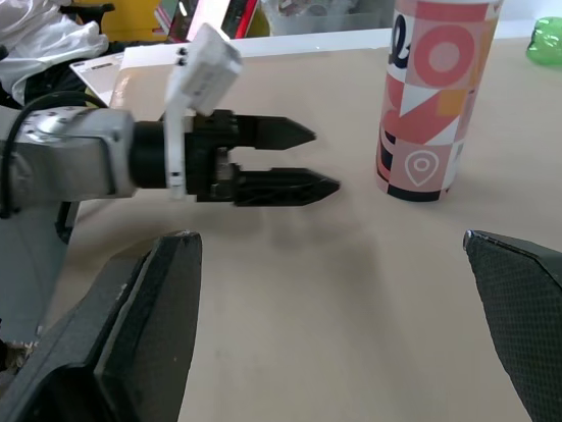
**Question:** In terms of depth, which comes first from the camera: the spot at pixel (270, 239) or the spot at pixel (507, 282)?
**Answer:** The spot at pixel (507, 282)

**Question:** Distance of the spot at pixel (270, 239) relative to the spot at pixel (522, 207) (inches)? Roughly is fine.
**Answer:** 8 in

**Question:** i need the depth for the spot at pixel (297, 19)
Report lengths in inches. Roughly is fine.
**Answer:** 43 in

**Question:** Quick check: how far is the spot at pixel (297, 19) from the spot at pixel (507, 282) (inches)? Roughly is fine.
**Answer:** 46 in

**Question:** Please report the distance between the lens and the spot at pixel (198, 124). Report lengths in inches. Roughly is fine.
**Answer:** 11 in

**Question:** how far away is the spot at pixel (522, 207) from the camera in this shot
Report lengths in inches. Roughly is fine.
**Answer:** 12 in

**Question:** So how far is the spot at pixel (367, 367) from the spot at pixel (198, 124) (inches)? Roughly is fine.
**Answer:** 7 in

